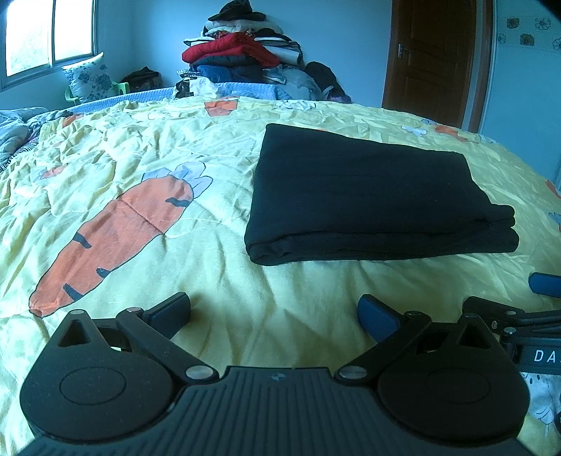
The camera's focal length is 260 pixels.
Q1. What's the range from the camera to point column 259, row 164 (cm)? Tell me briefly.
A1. The depth of point column 259, row 164 is 25.7 cm.

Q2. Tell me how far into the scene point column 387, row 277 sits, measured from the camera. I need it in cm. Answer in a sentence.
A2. From where the picture was taken, point column 387, row 277 is about 16.7 cm away.

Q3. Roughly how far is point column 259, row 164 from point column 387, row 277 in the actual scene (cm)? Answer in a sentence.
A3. The segment joining point column 259, row 164 and point column 387, row 277 has a length of 16.5 cm.

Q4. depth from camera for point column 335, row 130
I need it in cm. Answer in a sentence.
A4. The distance between the lens and point column 335, row 130 is 42.7 cm.

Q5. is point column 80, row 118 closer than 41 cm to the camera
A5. No.

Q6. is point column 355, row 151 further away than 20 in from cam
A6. No.

